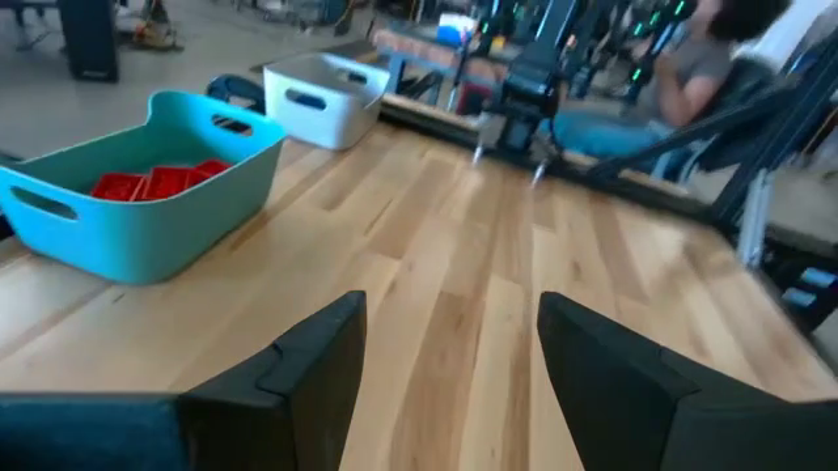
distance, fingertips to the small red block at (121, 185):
37cm
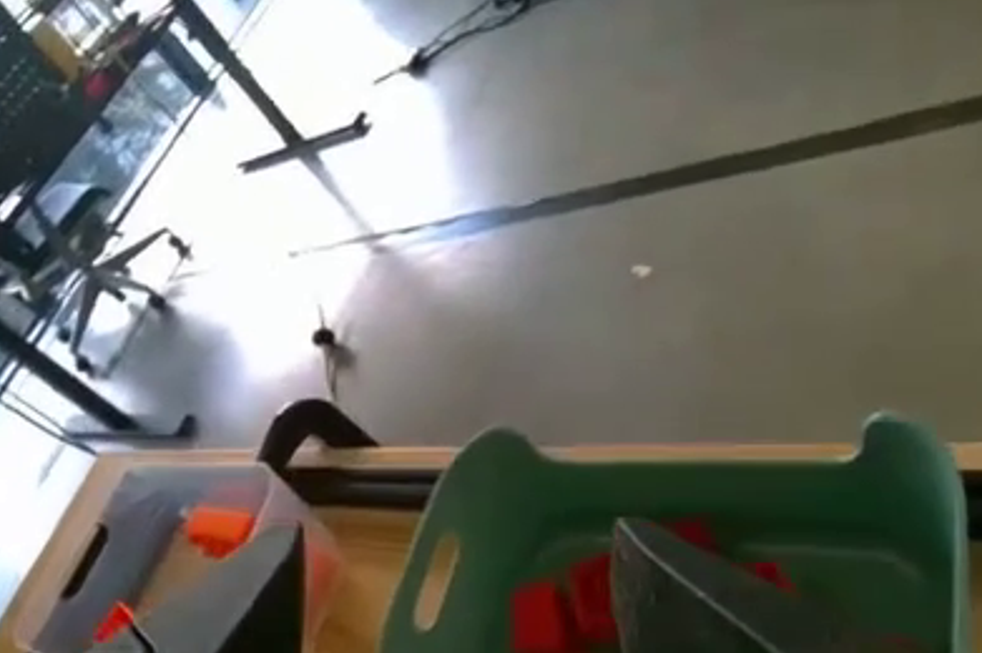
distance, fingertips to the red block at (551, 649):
27cm
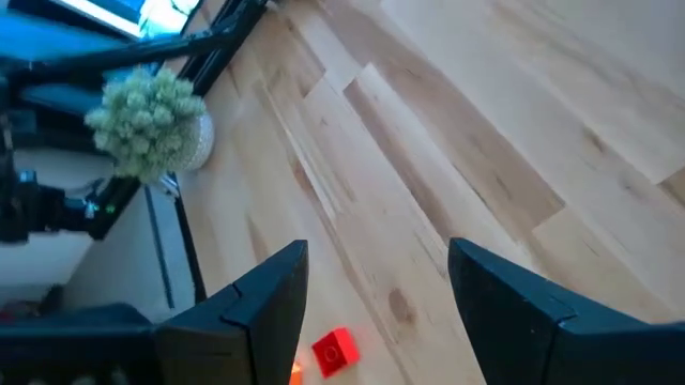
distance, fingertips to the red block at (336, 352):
23cm
